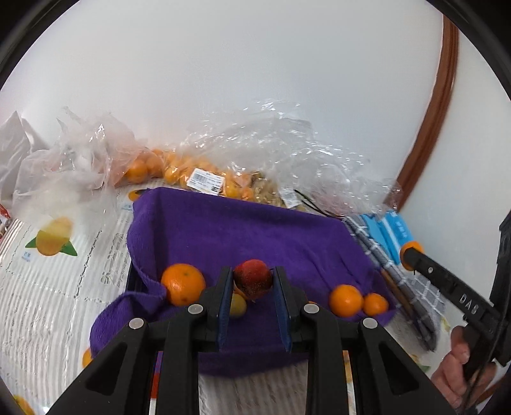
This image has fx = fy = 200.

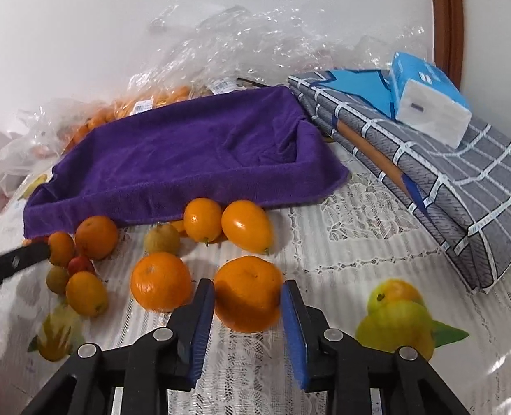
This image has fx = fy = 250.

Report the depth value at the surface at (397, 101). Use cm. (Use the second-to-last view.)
Roughly 37.8 cm.
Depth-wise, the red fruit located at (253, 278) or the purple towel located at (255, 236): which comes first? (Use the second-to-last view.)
The red fruit.
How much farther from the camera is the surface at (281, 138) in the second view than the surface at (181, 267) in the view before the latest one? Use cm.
8.7 cm.
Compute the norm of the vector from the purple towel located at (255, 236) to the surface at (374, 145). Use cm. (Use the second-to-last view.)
Roughly 46.6 cm.
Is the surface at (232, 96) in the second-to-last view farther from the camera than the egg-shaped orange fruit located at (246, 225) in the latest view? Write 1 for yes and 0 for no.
1
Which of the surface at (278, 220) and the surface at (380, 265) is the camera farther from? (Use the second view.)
The surface at (278, 220).
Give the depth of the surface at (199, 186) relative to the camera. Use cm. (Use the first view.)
Roughly 31.4 cm.
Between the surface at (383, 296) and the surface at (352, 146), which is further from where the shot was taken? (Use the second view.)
The surface at (352, 146).
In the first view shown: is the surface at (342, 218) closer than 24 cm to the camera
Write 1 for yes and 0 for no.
0
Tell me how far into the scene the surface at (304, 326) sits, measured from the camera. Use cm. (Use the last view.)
Roughly 7.6 cm.
